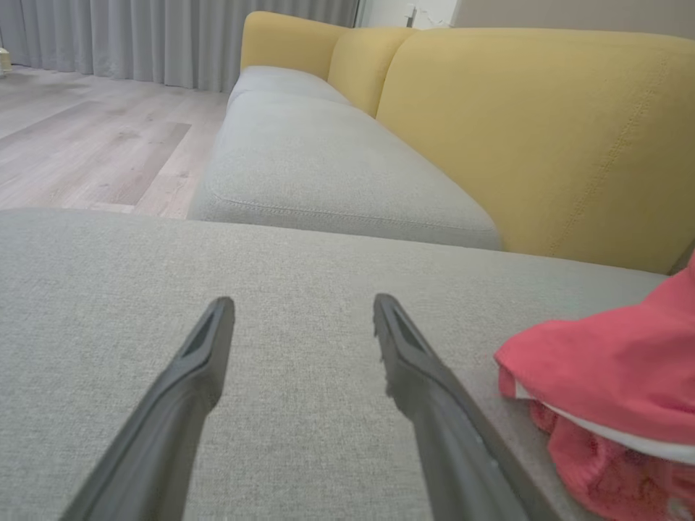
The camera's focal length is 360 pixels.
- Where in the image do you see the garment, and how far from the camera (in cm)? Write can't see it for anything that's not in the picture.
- 634,369, 18.3 centimetres
